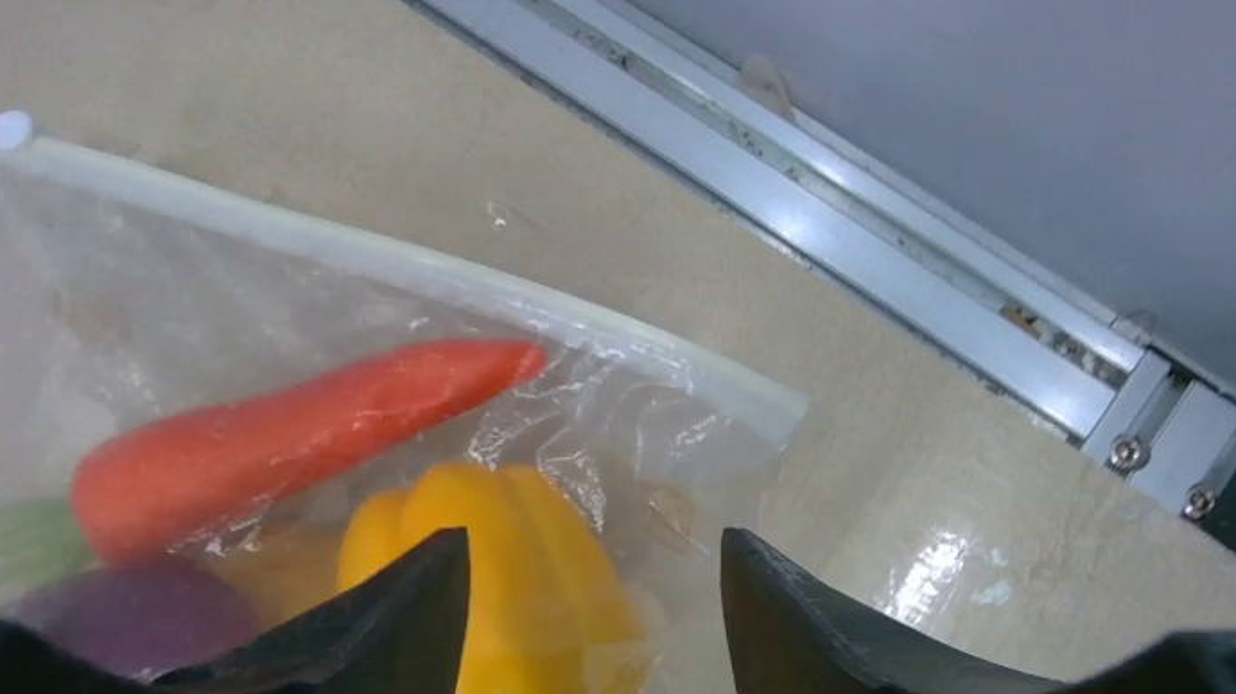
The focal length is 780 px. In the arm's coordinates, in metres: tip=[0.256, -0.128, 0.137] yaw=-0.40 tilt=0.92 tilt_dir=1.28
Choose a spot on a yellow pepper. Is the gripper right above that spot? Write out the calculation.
Yellow pepper: at (522, 603)
Where the gripper would land: (645, 520)
Gap right in the picture ≈ -0.023 m
Gap up in the picture ≈ -0.016 m
Picture right, in the arm's axes = (cos(yaw), sin(yaw)) = (cos(-0.40), sin(-0.40)) = (0.921, -0.389)
Picture up, in the arm's axes = (-sin(yaw), cos(yaw)) = (0.389, 0.921)
Move = gap right * picture right + gap up * picture up = -0.023 * (0.921, -0.389) + (-0.016) * (0.389, 0.921) = (-0.027, -0.006) m
Goal = tip + move = (0.256, -0.128) + (-0.027, -0.006) = (0.229, -0.134) m
Distance to move = sqrt((-0.027)^2 + (-0.006)^2) = 0.028 m
Lined up (within 0.02 m)? 0.028 >= 0.02, so no
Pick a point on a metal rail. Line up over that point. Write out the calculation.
Metal rail: at (836, 257)
Where the gripper would land: (645, 520)
Gap right in the picture ≈ 0.072 m
Gap up in the picture ≈ 0.094 m
Picture right, in the arm's axes = (cos(yaw), sin(yaw)) = (cos(-0.40), sin(-0.40)) = (0.921, -0.389)
Picture up, in the arm's axes = (-sin(yaw), cos(yaw)) = (0.389, 0.921)
Move = gap right * picture right + gap up * picture up = 0.072 * (0.921, -0.389) + 0.094 * (0.389, 0.921) = (0.103, 0.059) m
Goal = tip + move = (0.256, -0.128) + (0.103, 0.059) = (0.359, -0.069) m
Distance to move = sqrt(0.103^2 + 0.059^2) = 0.119 m
Lined up before the move (within 0.02 m)? 0.119 >= 0.02, so no
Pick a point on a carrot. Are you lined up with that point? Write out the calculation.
Carrot: at (298, 425)
Where the gripper would land: (645, 520)
Gap right in the picture ≈ -0.097 m
Gap up in the picture ≈ 0.029 m
Picture right, in the arm's axes = (cos(yaw), sin(yaw)) = (cos(-0.40), sin(-0.40)) = (0.921, -0.389)
Picture up, in the arm's axes = (-sin(yaw), cos(yaw)) = (0.389, 0.921)
Move = gap right * picture right + gap up * picture up = -0.097 * (0.921, -0.389) + 0.029 * (0.389, 0.921) = (-0.078, 0.064) m
Goal = tip + move = (0.256, -0.128) + (-0.078, 0.064) = (0.178, -0.064) m
Distance to move = sqrt((-0.078)^2 + 0.064^2) = 0.101 m
Lined up (within 0.02 m)? 0.101 >= 0.02, so no
